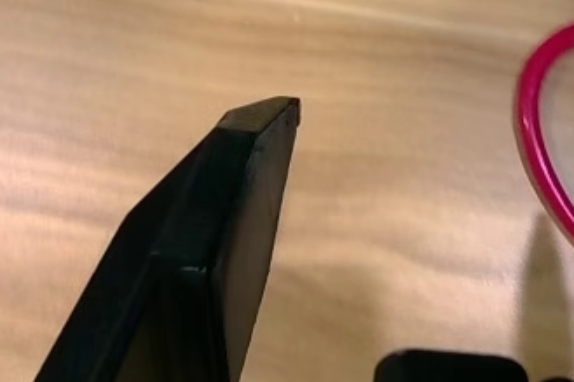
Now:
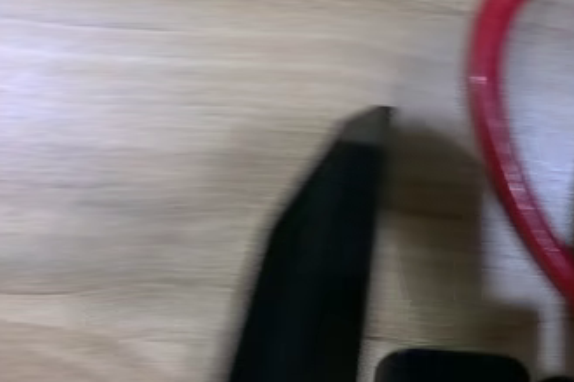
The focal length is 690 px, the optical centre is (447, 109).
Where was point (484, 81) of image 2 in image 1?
[529, 116]
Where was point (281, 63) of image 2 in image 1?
[398, 100]
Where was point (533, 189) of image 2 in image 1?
[554, 179]
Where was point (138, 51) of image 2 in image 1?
[307, 91]
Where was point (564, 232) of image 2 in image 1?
[573, 207]
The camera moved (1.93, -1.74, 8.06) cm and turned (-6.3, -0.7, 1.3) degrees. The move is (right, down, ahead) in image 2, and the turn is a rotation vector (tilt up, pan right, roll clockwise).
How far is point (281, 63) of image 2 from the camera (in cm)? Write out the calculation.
In image 1: (398, 100)
Lens distortion: small
Corrected for the turn = (398, 100) rotated by (6.3, 0.7, -1.3) degrees = (405, 25)
Shift in x = 405 − 281 = 124 px
Pixels from centre = 405 − 447 = -42 px
Depth = (focal length × move right − pixels from centre × move ahead) ÷ shift = (690 × 1.93 − (-42) × 8.06) ÷ 124 = (1331.7 − (-338.52)) ÷ 124 = 1670.22 ÷ 124 = 13.5 cm
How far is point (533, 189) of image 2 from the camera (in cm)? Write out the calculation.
In image 1: (554, 179)
Lens distortion: small
Corrected for the turn = (554, 179) rotated by (6.3, 0.7, -1.3) degrees = (563, 100)
Shift in y = 100 − 189 = -89 px
Pixels from centre = 100 − 109 = -9 px
Depth = (focal length × move down − pixels from centre × move ahead) ÷ shift = (690 × (-1.74) − (-9) × 8.06) ÷ (-89) = (-1200.6 − (-72.54)) ÷ (-89) = -1128.06 ÷ (-89) = 12.7 cm
